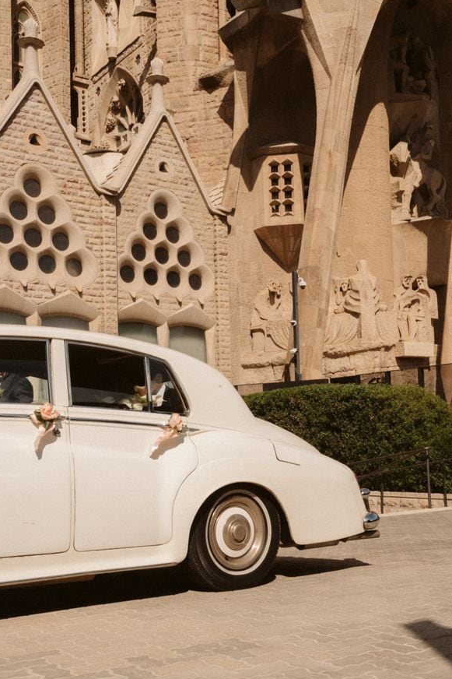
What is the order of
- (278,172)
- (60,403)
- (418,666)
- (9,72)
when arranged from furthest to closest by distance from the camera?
(9,72)
(278,172)
(60,403)
(418,666)

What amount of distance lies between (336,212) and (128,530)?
17220 millimetres

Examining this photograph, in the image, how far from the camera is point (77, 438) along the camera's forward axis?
5.82 meters

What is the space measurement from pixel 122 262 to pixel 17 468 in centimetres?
1786

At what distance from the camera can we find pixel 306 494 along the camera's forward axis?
6.55 m

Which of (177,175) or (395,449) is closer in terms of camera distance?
(395,449)

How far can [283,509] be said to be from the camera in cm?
643

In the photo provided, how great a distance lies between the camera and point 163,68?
2723cm

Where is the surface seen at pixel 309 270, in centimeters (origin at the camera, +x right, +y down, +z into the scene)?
(186, -154, 2201)

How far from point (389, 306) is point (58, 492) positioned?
62.8ft

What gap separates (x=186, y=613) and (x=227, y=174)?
68.5ft

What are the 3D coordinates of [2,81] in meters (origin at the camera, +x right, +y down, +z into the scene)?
(-7.39, -8.53, 32.42)

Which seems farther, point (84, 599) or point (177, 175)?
point (177, 175)

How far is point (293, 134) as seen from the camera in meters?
26.4

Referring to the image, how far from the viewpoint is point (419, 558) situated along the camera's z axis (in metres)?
7.34

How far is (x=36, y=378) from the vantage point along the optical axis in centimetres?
591

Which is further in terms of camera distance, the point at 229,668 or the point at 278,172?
the point at 278,172

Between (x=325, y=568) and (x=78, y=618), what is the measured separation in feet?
7.37

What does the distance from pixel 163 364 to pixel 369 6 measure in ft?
60.1

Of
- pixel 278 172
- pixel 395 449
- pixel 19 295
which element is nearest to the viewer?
pixel 395 449

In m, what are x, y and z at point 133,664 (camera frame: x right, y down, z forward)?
(-0.40, 1.42, 4.33)

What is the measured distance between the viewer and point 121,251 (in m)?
23.1

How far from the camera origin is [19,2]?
33986 mm
